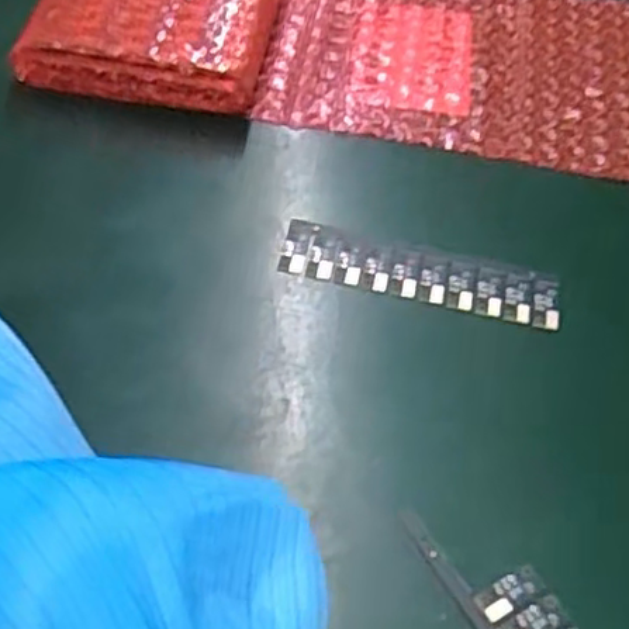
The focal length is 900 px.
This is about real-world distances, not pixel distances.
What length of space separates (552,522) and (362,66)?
0.207 m

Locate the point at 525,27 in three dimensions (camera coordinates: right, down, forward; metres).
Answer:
(0.097, -0.133, 0.416)

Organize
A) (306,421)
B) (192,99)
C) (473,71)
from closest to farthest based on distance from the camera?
(306,421), (192,99), (473,71)

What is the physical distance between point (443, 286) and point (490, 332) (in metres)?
0.023

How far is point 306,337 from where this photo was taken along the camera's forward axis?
304mm

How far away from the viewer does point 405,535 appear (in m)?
0.270

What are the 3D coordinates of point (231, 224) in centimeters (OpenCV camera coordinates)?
(-3.1, -3.4, 33.0)

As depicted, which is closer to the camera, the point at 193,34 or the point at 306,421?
the point at 306,421

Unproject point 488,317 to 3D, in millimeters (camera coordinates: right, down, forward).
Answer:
(61, 1, 319)

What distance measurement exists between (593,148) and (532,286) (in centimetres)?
8.2

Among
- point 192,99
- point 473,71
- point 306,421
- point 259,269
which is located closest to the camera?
point 306,421

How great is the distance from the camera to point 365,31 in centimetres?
40.0

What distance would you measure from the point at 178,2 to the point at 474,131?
0.438ft

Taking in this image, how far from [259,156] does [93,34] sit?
82mm

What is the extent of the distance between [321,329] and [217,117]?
11.0 centimetres

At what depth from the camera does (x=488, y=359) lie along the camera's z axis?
310 mm

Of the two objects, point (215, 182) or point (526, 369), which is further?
point (215, 182)

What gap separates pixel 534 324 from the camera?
320 mm

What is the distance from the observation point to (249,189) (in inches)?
13.49

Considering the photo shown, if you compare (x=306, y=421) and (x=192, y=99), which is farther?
(x=192, y=99)

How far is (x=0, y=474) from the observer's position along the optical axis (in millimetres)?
174

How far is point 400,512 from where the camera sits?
275 mm

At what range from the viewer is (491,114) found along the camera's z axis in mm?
376
